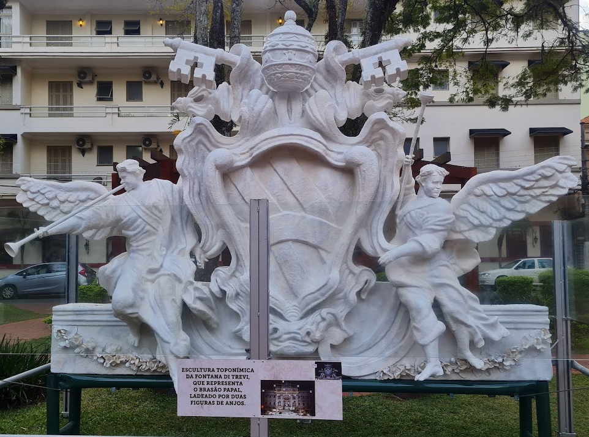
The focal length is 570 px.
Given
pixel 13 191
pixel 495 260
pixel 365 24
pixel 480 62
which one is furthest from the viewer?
pixel 13 191

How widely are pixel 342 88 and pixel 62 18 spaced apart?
15286 mm

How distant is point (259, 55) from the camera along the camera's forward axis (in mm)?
13594

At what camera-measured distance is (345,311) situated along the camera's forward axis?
408cm

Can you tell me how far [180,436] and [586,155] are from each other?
16106 millimetres

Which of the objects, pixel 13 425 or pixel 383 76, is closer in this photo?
pixel 383 76

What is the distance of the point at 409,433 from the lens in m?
5.42

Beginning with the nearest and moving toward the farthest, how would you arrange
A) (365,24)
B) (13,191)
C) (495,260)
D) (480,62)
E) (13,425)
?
(495,260), (13,425), (365,24), (480,62), (13,191)

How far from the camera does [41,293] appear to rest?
4113 mm

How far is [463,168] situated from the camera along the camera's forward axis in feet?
23.7

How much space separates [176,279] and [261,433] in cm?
130

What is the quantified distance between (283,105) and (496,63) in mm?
11601

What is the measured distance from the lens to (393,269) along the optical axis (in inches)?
156

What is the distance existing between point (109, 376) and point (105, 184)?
1097 centimetres

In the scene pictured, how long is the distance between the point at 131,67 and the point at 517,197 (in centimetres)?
1464

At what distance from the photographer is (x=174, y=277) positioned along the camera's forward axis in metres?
4.09

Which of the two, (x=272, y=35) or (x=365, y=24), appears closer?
(x=272, y=35)

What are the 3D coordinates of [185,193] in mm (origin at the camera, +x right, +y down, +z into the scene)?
(-833, -187, 4340)

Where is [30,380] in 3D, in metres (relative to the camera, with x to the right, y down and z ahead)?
(-2.92, 1.79, 6.29)

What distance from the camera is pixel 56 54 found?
52.6 feet

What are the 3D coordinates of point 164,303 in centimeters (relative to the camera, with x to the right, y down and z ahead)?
(-93, 61, 405)

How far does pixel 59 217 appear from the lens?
4.39 meters

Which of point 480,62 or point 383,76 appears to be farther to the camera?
point 480,62
